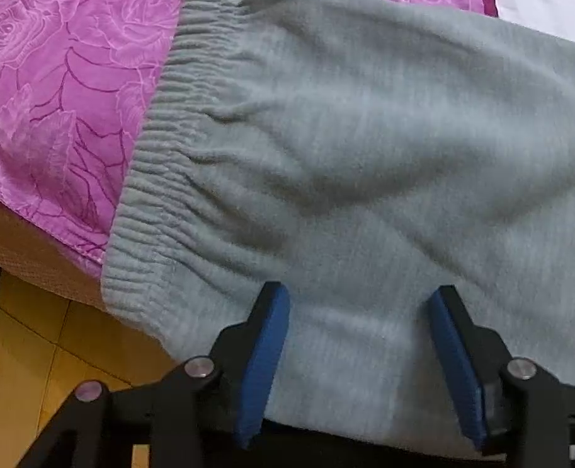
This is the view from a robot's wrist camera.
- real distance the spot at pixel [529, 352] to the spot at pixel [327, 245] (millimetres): 74
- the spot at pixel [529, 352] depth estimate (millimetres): 102
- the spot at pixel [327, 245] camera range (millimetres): 113
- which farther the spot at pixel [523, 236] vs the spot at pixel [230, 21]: spot at pixel [230, 21]
